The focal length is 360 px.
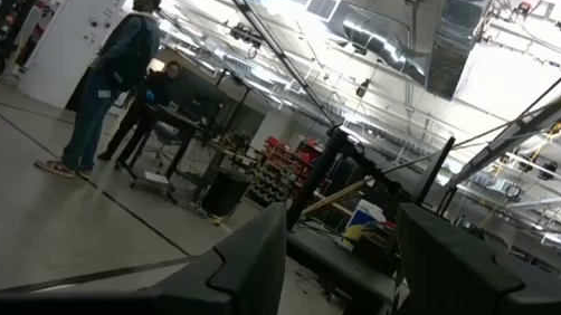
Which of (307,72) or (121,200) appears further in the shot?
(307,72)

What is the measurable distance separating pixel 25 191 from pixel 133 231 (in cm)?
62.0

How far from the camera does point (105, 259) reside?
191.4 centimetres

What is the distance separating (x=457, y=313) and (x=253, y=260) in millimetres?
41

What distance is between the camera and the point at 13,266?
5.217 feet

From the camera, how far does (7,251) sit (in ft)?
5.42

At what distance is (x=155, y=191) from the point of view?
3.08 m

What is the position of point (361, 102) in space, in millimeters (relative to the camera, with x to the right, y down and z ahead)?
(982, -669, 4291)

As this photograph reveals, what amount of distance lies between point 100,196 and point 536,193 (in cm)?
425.0

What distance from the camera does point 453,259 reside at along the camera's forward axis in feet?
0.23

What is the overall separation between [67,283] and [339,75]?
3.48 m

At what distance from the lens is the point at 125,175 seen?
10.087 feet

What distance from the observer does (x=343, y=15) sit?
3053 mm

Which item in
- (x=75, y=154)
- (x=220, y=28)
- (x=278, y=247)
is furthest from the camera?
(x=220, y=28)

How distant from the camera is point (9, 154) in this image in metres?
2.48

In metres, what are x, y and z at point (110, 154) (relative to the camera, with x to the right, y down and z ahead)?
(-1.423, -0.026, 3.160)

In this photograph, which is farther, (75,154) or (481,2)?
(75,154)

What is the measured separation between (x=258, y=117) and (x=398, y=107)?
169.6 centimetres

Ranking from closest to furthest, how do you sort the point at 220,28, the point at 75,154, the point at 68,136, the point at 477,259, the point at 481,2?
the point at 477,259 < the point at 481,2 < the point at 75,154 < the point at 68,136 < the point at 220,28

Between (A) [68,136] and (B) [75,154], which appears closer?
(B) [75,154]

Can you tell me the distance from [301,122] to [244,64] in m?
1.00

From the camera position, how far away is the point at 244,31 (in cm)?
435.6

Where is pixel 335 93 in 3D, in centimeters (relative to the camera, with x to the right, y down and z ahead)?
(67.7, -78.2, 434.4)
